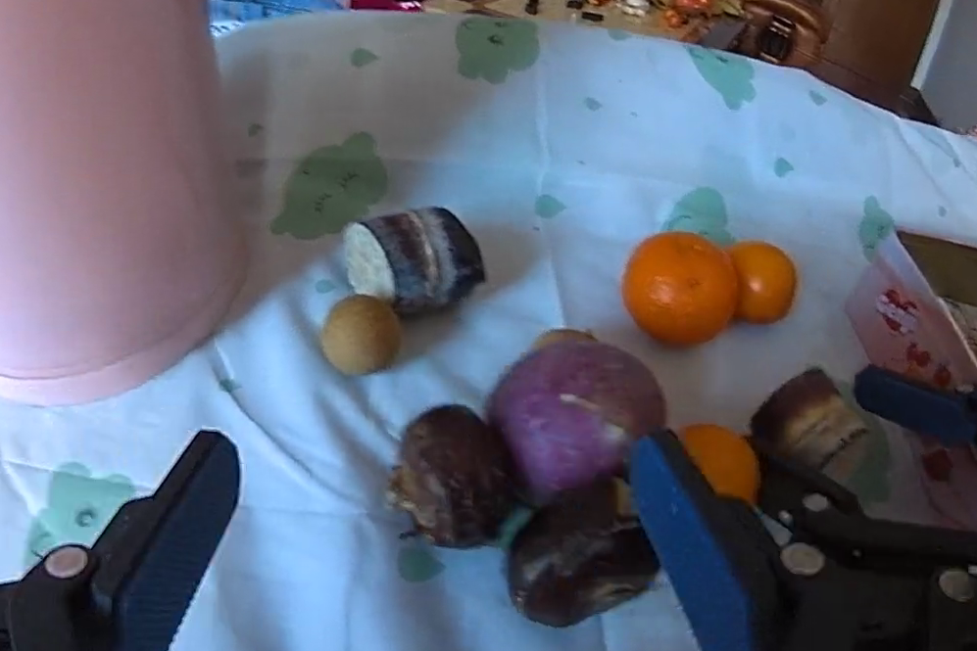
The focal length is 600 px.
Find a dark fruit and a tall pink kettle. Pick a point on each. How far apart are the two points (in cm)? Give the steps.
Dark fruit: at (453, 478), depth ≈ 15.6 cm
Tall pink kettle: at (61, 156), depth ≈ 14.0 cm
Gap in the image plane ≈ 13.9 cm
Depth gap = 15.6 - 14.0 = 1.6 cm
Total distance = sqrt(gap in the image plane^2 + depth gap^2) = sqrt(13.9^2 + 1.6^2) = 14.0 cm
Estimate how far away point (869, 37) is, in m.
3.13
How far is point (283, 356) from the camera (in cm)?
20.3
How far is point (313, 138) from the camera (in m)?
0.28
